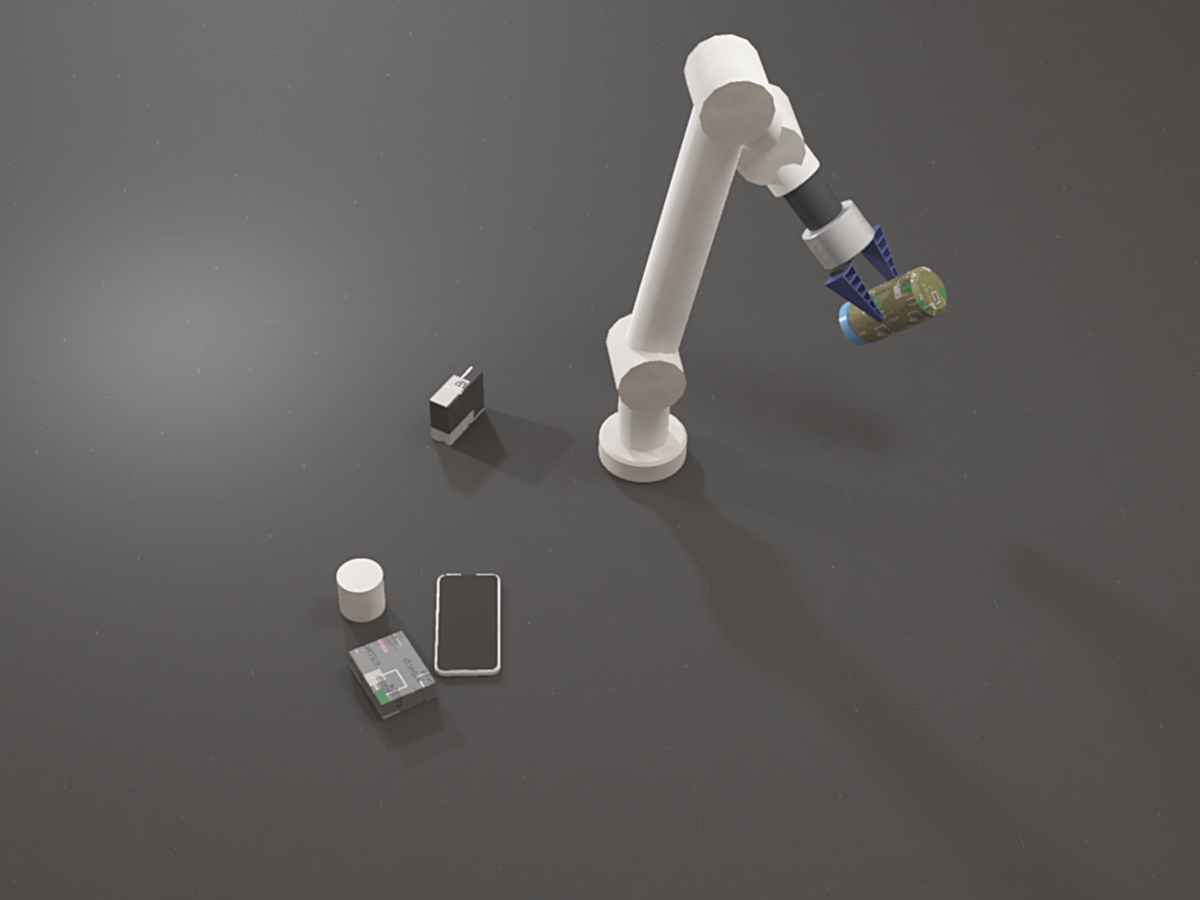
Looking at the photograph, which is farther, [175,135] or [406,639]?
[175,135]

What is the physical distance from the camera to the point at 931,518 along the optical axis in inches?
97.95

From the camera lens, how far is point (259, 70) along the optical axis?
3208 millimetres

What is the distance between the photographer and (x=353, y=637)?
2.331 m

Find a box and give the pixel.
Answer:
(392, 674)

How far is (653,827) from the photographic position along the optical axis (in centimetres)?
214.1

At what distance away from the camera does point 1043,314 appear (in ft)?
9.135

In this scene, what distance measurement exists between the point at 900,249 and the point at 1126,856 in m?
1.061

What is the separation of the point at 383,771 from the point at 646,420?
22.46 inches

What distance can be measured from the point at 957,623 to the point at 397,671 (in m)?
0.663

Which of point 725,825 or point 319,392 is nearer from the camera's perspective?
point 725,825

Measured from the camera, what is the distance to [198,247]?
286.8 centimetres

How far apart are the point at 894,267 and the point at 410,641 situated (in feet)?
2.471

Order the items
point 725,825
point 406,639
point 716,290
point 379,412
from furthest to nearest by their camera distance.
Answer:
point 716,290 > point 379,412 > point 406,639 > point 725,825

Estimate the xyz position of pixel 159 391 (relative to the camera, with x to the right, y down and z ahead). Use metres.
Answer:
(-0.584, -0.078, 2.640)

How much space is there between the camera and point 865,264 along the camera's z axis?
2.861 metres

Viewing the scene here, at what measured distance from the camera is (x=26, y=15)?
130.68 inches

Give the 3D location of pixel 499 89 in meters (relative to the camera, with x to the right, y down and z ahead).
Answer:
(-0.160, -0.575, 3.178)
